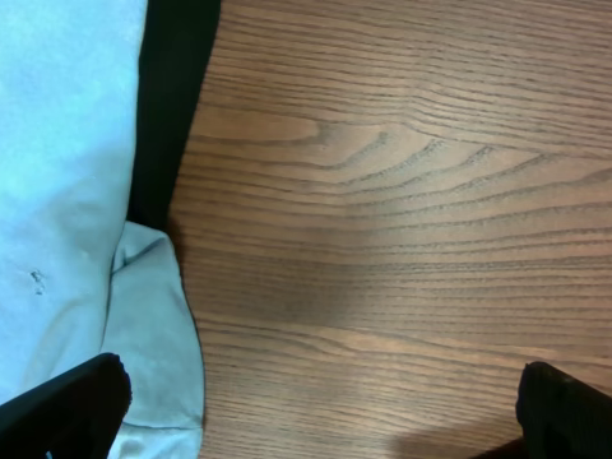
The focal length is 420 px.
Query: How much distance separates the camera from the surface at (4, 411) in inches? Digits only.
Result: 3
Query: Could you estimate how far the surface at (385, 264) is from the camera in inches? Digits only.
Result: 10
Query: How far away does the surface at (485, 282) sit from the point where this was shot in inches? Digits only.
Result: 10
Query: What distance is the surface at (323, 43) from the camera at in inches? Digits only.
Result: 9
